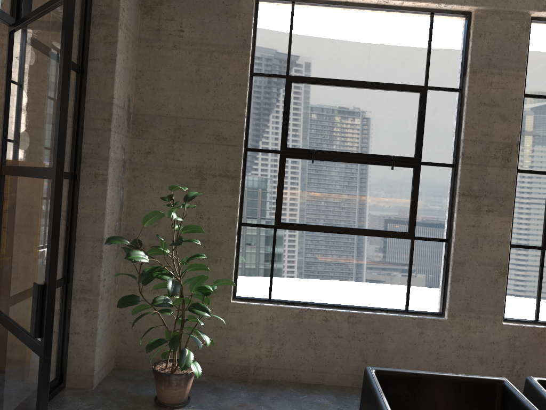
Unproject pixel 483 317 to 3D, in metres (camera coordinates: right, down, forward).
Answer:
(1.74, 0.93, 3.89)

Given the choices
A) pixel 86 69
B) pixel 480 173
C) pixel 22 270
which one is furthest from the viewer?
pixel 480 173

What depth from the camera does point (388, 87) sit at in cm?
392

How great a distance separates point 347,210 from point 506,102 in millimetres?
1555

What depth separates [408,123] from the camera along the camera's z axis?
3.93 meters

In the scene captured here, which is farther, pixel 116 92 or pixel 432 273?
pixel 432 273

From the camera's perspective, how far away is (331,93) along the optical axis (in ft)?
12.9

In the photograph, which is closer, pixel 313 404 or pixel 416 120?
pixel 313 404

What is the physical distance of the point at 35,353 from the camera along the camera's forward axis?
2046mm

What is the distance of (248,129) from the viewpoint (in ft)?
12.8

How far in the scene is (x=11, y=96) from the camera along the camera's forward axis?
8.03 ft

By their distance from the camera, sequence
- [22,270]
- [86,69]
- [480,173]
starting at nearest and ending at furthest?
[22,270] → [86,69] → [480,173]

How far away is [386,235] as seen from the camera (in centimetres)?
394

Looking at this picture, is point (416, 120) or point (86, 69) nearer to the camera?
point (86, 69)

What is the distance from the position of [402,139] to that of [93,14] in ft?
8.42

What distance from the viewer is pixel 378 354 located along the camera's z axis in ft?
12.8

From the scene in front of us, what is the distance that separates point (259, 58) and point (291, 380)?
2679 mm

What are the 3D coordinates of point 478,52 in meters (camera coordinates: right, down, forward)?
(1.67, -1.24, 3.84)

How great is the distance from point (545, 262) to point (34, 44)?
13.2ft

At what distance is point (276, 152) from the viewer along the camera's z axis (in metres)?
3.93

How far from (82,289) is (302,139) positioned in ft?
6.77

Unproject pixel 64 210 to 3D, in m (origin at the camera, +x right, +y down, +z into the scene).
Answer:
(-1.46, 0.04, 3.31)

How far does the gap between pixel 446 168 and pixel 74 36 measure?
9.90 ft
